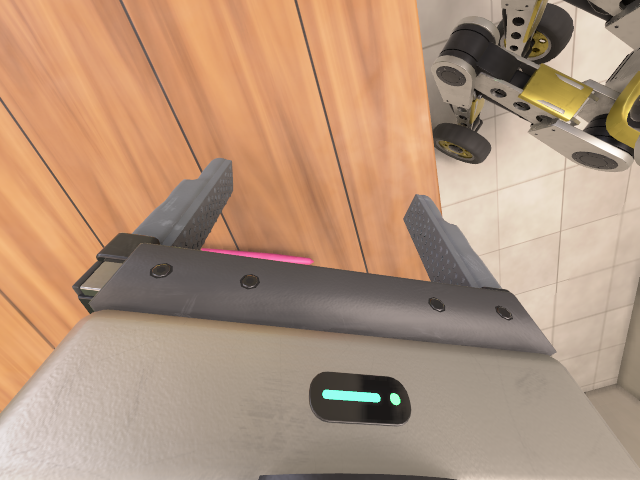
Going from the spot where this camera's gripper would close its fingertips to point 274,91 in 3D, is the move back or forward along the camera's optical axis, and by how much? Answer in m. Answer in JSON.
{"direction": "forward", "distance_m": 0.081}

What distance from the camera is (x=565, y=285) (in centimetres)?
126.8

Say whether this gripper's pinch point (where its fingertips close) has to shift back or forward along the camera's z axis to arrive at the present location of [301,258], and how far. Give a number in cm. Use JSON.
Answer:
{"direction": "forward", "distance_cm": 13.6}

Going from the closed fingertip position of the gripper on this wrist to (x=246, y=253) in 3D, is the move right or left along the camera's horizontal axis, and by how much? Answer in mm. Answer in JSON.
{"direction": "left", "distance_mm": 88}

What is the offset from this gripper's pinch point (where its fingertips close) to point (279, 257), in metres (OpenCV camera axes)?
(-0.050, 0.050, 0.131)

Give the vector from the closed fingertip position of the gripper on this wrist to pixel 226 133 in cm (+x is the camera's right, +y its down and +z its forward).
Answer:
(-9.7, -7.7, 9.1)

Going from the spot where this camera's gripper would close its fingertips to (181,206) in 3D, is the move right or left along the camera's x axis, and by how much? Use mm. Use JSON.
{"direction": "left", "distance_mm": 58}

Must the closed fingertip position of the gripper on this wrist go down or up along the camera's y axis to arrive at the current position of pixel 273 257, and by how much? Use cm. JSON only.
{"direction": "down", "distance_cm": 5.0}

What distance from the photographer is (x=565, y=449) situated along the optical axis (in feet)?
0.15

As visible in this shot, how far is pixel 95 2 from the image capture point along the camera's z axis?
0.20 meters

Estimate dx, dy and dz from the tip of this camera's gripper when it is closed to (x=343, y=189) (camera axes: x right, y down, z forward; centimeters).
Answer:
(2.3, -2.6, 11.9)

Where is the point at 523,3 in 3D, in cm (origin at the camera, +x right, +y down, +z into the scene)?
(48.4, -56.2, 57.2)

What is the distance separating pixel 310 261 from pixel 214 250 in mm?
110

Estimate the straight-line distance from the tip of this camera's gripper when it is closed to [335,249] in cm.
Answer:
15.0

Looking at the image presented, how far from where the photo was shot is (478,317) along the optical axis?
2.58 inches

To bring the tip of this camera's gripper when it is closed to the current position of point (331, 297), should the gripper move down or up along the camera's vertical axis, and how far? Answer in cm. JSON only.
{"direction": "down", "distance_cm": 4.4}

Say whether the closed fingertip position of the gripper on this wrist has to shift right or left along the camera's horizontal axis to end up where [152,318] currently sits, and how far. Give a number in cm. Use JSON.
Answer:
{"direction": "left", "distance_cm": 3.7}

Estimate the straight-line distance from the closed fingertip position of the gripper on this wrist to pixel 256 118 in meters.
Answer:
0.14
